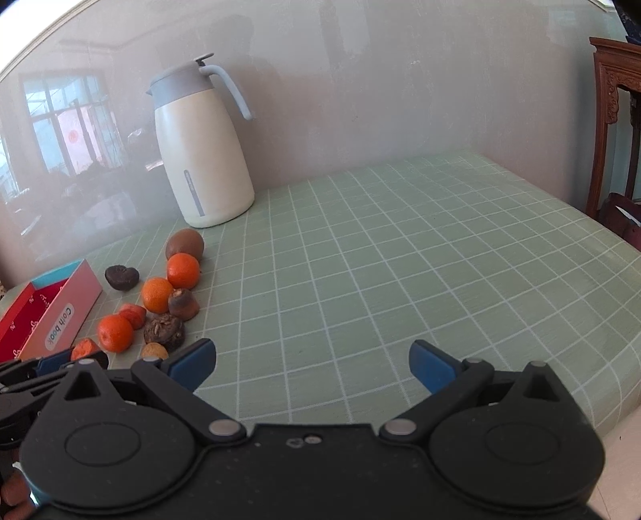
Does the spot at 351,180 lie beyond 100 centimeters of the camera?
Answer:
no
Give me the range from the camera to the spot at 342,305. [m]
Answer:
Its depth is about 0.248 meters.
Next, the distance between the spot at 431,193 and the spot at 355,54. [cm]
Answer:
The distance is about 29.7 centimeters.
